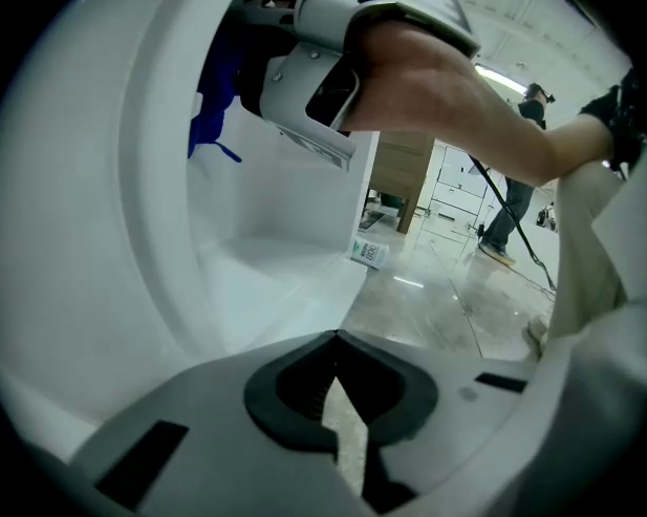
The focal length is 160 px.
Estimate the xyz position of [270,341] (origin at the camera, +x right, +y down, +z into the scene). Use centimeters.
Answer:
(-5.0, 7.6, 13.4)

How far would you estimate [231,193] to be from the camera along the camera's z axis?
0.213m

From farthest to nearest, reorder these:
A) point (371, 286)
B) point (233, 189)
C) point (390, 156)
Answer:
1. point (390, 156)
2. point (371, 286)
3. point (233, 189)

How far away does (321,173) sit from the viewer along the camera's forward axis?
0.777ft

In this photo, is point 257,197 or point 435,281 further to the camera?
point 435,281

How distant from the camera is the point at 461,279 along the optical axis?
41.9cm

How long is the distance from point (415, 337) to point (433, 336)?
0.039 m

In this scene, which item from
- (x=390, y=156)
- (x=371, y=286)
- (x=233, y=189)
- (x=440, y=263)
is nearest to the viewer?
(x=233, y=189)

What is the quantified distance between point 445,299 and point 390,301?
0.158 m

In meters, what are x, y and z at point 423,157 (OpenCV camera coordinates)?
(0.536, -0.546, 0.677)

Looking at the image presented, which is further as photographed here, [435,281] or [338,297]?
[435,281]

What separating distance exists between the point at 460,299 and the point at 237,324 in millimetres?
469

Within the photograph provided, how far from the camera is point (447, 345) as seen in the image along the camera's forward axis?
20.2cm

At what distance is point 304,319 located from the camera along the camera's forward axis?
17.3 centimetres

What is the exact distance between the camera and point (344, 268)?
0.283 m

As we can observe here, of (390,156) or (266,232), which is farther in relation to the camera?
(390,156)

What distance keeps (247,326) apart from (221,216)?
17.6 cm

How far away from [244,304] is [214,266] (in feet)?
0.240

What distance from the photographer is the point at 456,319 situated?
0.256 meters

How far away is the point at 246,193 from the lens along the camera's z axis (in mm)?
233

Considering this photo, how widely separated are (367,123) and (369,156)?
6.24 inches

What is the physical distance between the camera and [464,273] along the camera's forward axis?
1.527ft

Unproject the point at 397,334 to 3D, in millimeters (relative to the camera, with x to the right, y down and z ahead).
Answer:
(117, 121, 224)
